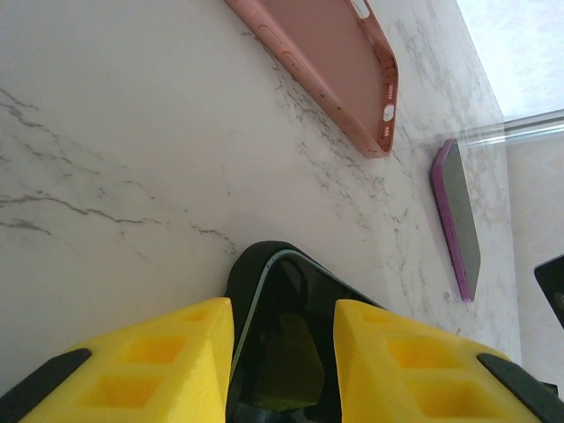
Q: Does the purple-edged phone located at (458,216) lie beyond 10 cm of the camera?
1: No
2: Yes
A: 2
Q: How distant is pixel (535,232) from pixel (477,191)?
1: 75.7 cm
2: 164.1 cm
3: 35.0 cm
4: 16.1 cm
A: 3
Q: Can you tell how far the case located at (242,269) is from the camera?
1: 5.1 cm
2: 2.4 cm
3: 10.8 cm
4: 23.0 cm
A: 3
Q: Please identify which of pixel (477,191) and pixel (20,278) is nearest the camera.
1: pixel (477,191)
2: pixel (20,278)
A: 2
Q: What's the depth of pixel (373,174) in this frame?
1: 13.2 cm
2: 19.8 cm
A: 2
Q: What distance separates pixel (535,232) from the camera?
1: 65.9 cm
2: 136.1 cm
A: 1
